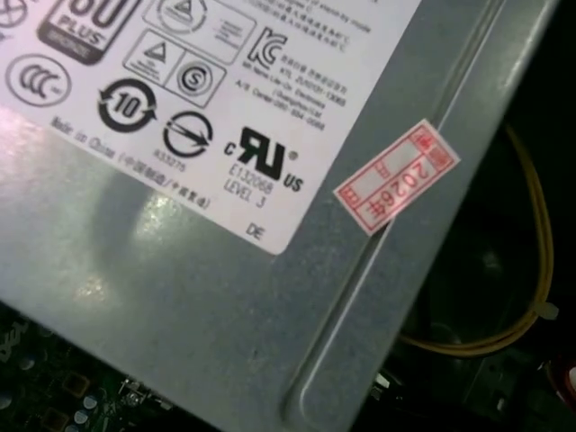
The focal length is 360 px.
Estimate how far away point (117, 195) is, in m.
0.04
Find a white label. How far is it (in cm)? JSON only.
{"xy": [225, 103], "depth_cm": 4.4}
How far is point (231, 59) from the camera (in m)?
0.04
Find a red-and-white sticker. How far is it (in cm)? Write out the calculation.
Pixel: (384, 186)
Edges: (351, 214), (443, 140)
Apparent size = √((443 - 351)² + (214 - 140)²) = 118 px
Real size ≈ 1.5 cm
Depth = focal length × real size / apparent size = 360 × 1.5 / 118 = 4.6 cm
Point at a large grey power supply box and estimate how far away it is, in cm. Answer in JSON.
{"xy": [181, 137], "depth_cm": 4.3}
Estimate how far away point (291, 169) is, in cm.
4.3
